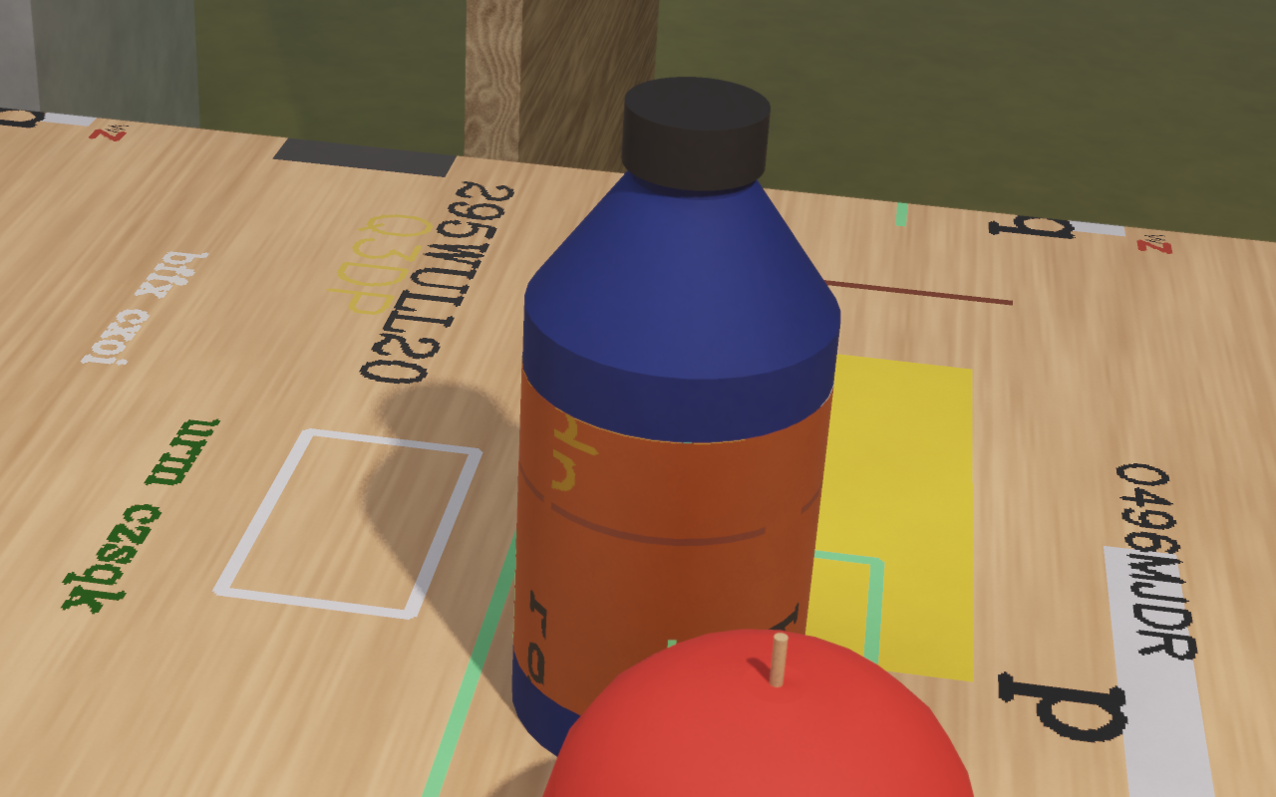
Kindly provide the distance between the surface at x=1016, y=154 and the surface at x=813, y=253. approximately 1769 mm
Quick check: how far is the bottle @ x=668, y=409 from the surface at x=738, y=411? approximately 14 mm
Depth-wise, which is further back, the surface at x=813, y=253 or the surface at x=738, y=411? the surface at x=813, y=253
